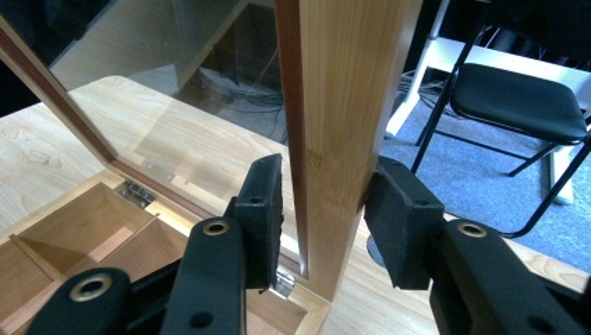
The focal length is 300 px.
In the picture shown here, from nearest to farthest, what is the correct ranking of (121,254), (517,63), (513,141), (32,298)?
(121,254), (32,298), (517,63), (513,141)

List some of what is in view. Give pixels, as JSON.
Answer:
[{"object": "upright glass-paned lid", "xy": [344, 105]}]

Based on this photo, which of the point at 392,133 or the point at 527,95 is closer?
the point at 527,95

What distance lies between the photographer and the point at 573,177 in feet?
4.426

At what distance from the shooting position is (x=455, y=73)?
37.16 inches

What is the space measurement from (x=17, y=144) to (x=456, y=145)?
1.576 metres

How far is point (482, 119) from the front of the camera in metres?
0.909

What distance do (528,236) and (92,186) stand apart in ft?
4.395

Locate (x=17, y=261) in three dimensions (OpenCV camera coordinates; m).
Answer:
(-0.208, 0.071, 0.226)

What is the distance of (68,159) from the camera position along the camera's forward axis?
1.250 ft

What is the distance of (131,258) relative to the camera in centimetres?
23.3

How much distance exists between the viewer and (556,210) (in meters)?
1.199

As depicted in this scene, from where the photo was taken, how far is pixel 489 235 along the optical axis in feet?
0.217

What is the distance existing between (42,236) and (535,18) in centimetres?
100.7

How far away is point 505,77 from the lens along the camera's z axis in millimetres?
1041

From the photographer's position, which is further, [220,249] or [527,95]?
[527,95]

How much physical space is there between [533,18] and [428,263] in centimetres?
93.0

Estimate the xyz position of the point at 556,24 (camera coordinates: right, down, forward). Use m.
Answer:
(0.612, -0.333, 0.705)
